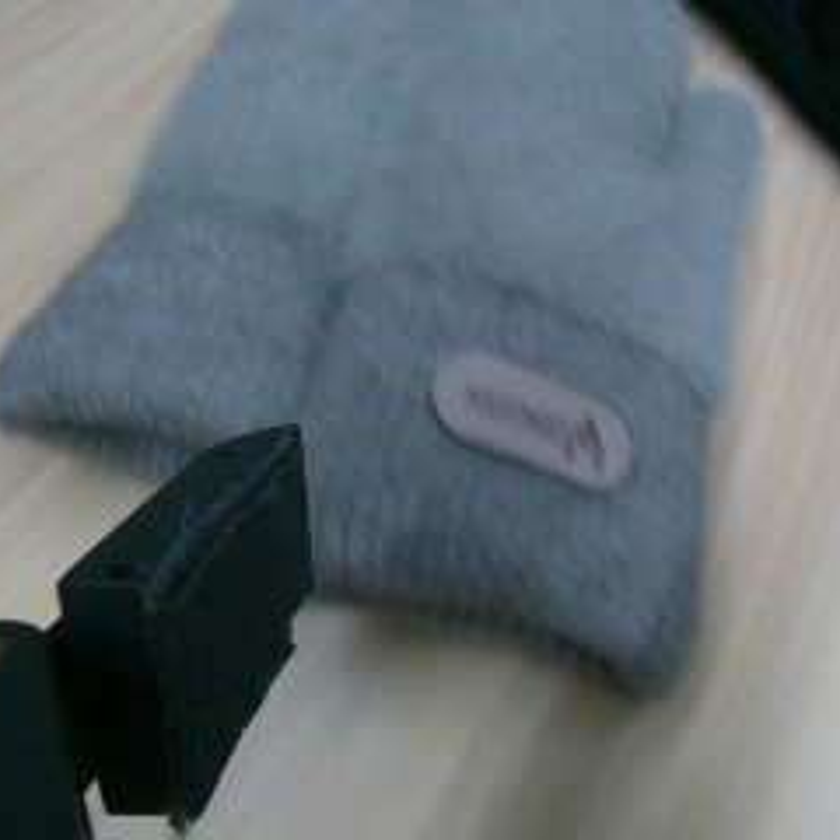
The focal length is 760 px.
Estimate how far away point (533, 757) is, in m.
0.146
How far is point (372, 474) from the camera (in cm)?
13.8
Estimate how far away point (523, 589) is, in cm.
13.5
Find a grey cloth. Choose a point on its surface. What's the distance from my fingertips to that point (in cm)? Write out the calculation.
Where the fingertips would meet: pixel (600, 470), depth ≈ 11.4 cm
Grey cloth: pixel (369, 236), depth ≈ 17.2 cm
Forward = object depth - fingertip depth = 17.2 - 11.4 = 5.8 cm
Right of the fingertips ≈ -4.7 cm
Down from the fingertips ≈ -4.9 cm
Distance = √(forward² + right² + down²) = √(5.8² + (-4.7)² + (-4.9)²) = 8.9 cm
